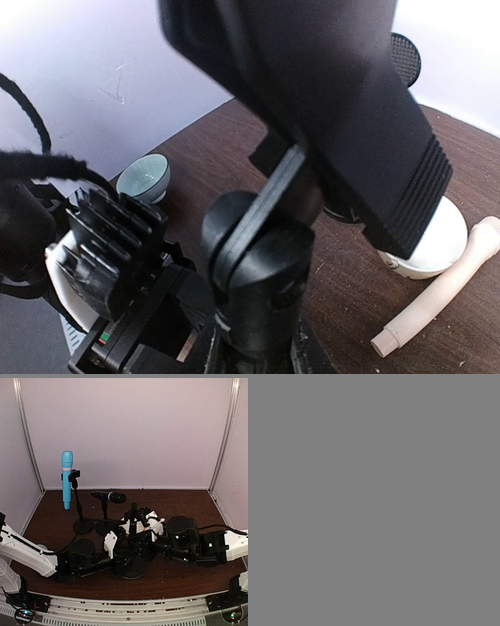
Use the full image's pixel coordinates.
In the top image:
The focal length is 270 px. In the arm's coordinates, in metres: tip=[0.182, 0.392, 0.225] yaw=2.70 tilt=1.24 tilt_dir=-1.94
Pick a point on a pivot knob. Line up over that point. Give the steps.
Pivot knob: pixel (262, 252)
Going straight down, the gripper lands at: (258, 326)
Offset right in the picture ≈ 0.015 m
Offset up in the picture ≈ -0.003 m
Picture right, in the arm's axes = (cos(yaw), sin(yaw)) = (cos(2.70), sin(2.70)) = (-0.904, 0.427)
Picture up, in the arm's axes = (-sin(yaw), cos(yaw)) = (-0.427, -0.904)
Move = offset right · picture right + offset up · picture up = 0.015 · (-0.904, 0.427) + (-0.003) · (-0.427, -0.904) = (-0.012, 0.009) m
Goal = tip + move = (0.182, 0.392) + (-0.012, 0.009) = (0.170, 0.401) m
Distance to move = √((-0.012)² + 0.009²) = 0.015 m
Lined up before moving (within 0.02 m)? 0.015 < 0.02, so yes
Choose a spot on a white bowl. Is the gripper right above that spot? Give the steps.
White bowl: pixel (429, 248)
Going straight down, the gripper lands at: (258, 326)
Offset right in the picture ≈ 0.178 m
Offset up in the picture ≈ 0.118 m
Picture right, in the arm's axes = (cos(yaw), sin(yaw)) = (cos(2.70), sin(2.70)) = (-0.904, 0.427)
Picture up, in the arm's axes = (-sin(yaw), cos(yaw)) = (-0.427, -0.904)
Move = offset right · picture right + offset up · picture up = 0.178 · (-0.904, 0.427) + 0.118 · (-0.427, -0.904) = (-0.211, -0.031) m
Goal = tip + move = (0.182, 0.392) + (-0.211, -0.031) = (-0.029, 0.361) m
Distance to move = √((-0.211)² + (-0.031)²) = 0.213 m
Lined up (within 0.02 m)? 0.213 ≥ 0.02, so no
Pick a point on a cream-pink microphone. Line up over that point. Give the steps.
Cream-pink microphone: pixel (439, 291)
Going straight down, the gripper lands at: (258, 326)
Offset right in the picture ≈ 0.162 m
Offset up in the picture ≈ 0.055 m
Picture right, in the arm's axes = (cos(yaw), sin(yaw)) = (cos(2.70), sin(2.70)) = (-0.904, 0.427)
Picture up, in the arm's axes = (-sin(yaw), cos(yaw)) = (-0.427, -0.904)
Move = offset right · picture right + offset up · picture up = 0.162 · (-0.904, 0.427) + 0.055 · (-0.427, -0.904) = (-0.170, 0.019) m
Goal = tip + move = (0.182, 0.392) + (-0.170, 0.019) = (0.012, 0.411) m
Distance to move = √((-0.170)² + 0.019²) = 0.171 m
Lined up before moving (within 0.02 m)? 0.171 ≥ 0.02, so no
